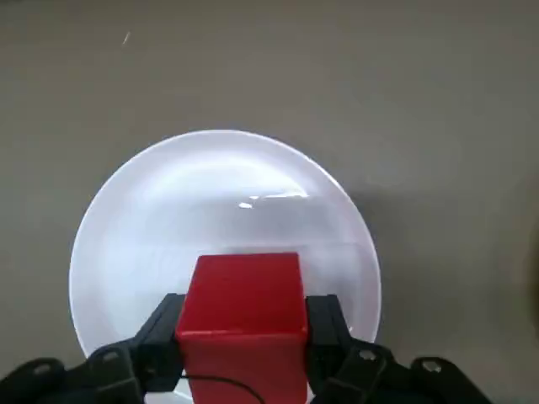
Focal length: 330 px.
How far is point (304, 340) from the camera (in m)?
0.112
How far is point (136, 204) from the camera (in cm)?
20.4
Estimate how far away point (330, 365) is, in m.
0.108
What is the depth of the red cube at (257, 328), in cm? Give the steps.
Real size ~ 4.6 cm
Endpoints: (176, 328), (308, 328)
Size in the image = 308 - 176 = 132 px
Distance from the camera = focal length * real size / size in the image = 330 * 4.6 / 132 = 11.5 cm
